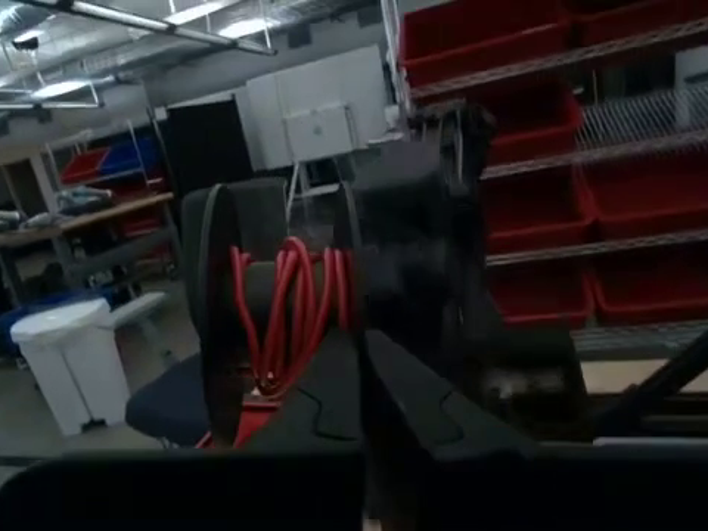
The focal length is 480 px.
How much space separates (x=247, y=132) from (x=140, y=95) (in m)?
1.346

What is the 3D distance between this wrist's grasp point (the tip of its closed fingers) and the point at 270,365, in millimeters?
27

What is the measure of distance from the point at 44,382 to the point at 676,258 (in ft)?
9.242

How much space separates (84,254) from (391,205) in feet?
12.543

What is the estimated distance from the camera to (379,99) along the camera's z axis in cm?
484.3

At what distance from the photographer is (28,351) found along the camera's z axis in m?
2.178

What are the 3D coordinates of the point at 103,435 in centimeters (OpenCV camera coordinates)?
(-124.7, 84.9, 228.4)

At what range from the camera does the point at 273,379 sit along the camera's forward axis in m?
0.121

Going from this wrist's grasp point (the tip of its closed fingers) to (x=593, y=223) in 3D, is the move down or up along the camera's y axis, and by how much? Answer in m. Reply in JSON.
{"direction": "up", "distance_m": 0.169}

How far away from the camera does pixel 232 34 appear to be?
16.023ft

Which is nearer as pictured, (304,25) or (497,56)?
(497,56)

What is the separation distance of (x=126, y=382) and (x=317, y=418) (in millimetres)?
2739

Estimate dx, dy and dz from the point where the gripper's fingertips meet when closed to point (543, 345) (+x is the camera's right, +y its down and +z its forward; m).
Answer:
(0.101, 0.024, 0.159)

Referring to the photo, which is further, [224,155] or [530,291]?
[224,155]

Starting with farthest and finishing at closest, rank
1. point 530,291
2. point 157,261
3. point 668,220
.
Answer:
point 157,261
point 530,291
point 668,220

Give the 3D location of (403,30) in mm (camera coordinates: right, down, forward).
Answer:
(188, -908, 1858)

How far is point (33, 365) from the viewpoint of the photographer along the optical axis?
2204 mm

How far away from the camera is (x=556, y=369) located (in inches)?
10.65

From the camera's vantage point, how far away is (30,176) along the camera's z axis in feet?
15.384

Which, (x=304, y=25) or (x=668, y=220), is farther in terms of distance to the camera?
(x=304, y=25)

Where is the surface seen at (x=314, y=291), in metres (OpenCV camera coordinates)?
(-0.010, 0.007, 0.122)

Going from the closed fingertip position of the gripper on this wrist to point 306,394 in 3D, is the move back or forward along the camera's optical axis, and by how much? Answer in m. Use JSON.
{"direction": "back", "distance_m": 0.037}

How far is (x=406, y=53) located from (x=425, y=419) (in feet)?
6.371

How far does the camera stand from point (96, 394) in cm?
233.0

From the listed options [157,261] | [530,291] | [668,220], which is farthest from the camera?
[157,261]

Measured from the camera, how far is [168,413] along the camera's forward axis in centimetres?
131.2

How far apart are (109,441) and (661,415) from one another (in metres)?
2.355
